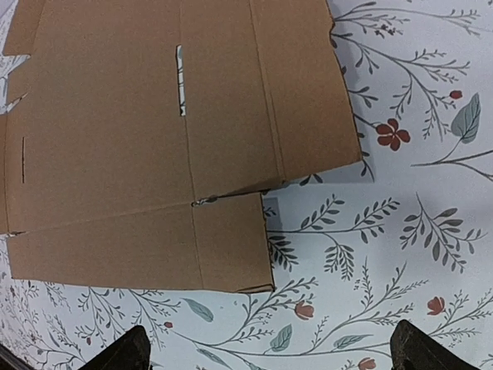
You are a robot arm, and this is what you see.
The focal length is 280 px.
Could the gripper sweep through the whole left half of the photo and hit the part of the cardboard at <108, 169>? Yes.
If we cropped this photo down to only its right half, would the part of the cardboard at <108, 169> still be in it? No.
